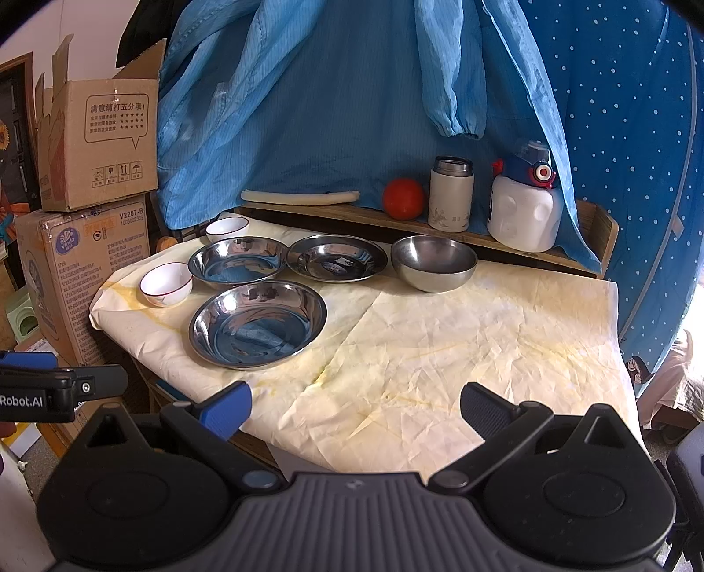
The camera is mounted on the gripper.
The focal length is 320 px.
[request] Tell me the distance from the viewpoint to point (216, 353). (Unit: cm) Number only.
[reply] 32
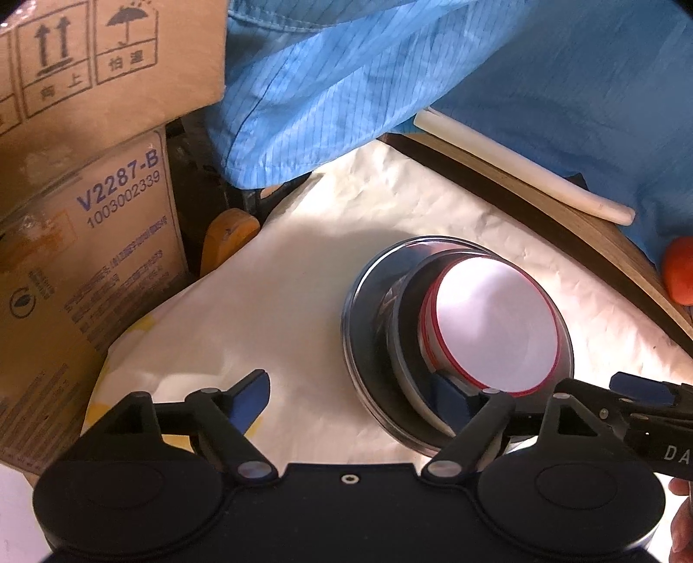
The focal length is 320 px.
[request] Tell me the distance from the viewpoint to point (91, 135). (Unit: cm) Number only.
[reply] 6
